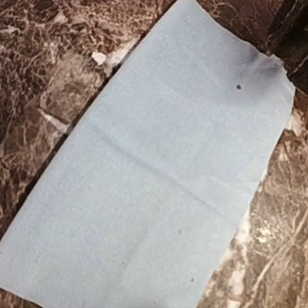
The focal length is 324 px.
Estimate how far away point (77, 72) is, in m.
0.117
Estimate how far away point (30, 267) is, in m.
0.101
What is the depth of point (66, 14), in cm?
12.0
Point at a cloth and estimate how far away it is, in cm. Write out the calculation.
Pixel: (150, 178)
Endpoints: (74, 129), (236, 230)
Size in the image = √((236 − 74)² + (230 − 129)²) = 191 px
True size ≈ 7.0 cm
Distance from the camera = focal length × true size ÷ size in the image = 324 × 7.0 ÷ 191 = 11.9 cm
